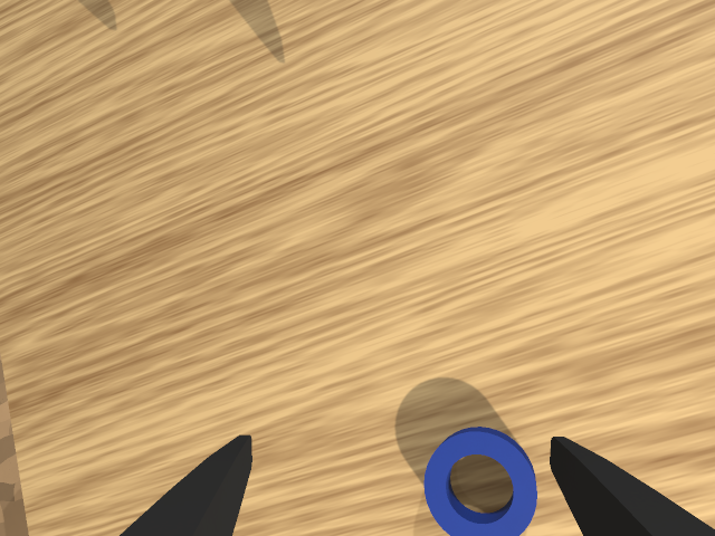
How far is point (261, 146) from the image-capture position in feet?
1.156

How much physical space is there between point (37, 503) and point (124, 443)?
0.244ft

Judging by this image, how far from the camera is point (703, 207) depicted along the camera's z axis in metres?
0.278

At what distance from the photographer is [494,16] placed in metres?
0.322

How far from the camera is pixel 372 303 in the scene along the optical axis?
1.043 ft

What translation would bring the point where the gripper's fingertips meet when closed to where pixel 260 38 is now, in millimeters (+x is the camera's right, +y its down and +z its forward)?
(-75, -199, 210)

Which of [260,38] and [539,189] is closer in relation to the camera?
[539,189]

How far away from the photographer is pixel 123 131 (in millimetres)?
384

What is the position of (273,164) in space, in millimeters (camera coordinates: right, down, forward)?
(-52, -64, 348)

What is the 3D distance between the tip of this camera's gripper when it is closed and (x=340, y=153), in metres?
0.219

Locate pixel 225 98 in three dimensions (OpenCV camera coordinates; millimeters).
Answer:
(-86, -110, 365)

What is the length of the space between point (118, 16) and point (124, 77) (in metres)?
0.049

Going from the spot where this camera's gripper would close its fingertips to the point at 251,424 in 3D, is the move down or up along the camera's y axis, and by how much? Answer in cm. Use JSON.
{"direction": "down", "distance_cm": 4.1}

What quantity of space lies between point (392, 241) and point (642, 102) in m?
0.150

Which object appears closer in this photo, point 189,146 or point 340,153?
point 340,153

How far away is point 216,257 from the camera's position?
0.350m

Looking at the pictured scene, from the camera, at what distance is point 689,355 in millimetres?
270

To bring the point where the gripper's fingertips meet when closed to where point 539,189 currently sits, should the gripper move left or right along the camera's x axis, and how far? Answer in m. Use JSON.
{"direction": "right", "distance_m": 0.085}

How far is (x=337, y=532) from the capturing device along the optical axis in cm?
30.5

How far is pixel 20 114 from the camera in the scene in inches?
16.24

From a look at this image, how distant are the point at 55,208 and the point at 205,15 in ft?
0.553

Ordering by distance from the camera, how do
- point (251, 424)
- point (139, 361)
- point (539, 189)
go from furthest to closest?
point (139, 361) → point (251, 424) → point (539, 189)

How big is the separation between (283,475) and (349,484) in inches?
1.54

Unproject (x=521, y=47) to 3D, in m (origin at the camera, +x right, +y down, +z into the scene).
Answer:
(0.092, -0.124, 0.315)

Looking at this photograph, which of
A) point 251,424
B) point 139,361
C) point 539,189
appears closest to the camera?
point 539,189

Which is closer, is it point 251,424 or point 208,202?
point 251,424

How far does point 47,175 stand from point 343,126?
22.0cm
